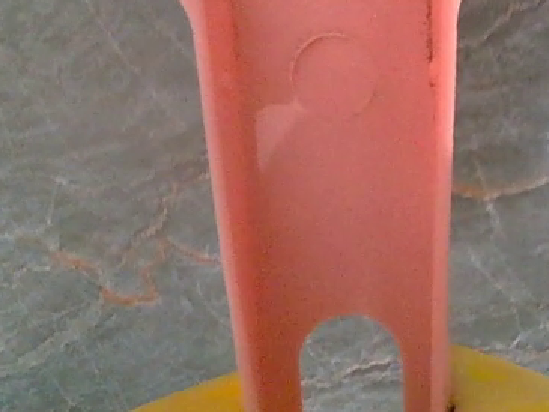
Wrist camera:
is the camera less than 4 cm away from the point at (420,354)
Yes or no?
no
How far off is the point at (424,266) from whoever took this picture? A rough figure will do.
approximately 7 cm
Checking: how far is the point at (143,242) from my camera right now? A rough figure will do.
approximately 14 cm
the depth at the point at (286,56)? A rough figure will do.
approximately 7 cm
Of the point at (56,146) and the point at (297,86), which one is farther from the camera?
the point at (56,146)
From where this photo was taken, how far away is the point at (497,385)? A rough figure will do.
approximately 8 cm
